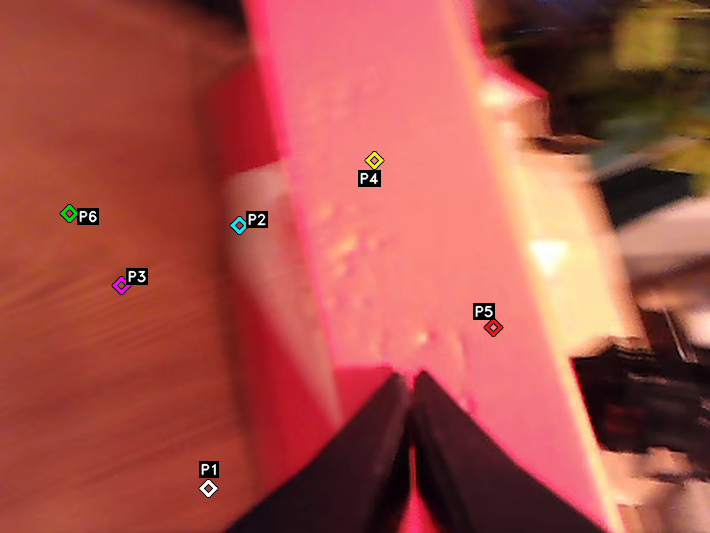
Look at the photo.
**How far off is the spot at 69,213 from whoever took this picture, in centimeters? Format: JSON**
{"answer_cm": 35.0}

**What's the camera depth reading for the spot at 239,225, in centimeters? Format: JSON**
{"answer_cm": 41.3}

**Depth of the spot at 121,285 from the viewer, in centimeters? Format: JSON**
{"answer_cm": 35.9}

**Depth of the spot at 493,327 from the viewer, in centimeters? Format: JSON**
{"answer_cm": 13.1}

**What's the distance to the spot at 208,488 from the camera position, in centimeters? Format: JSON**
{"answer_cm": 36.3}

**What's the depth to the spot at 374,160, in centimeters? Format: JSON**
{"answer_cm": 14.0}

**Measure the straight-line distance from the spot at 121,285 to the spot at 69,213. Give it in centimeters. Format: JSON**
{"answer_cm": 4.1}

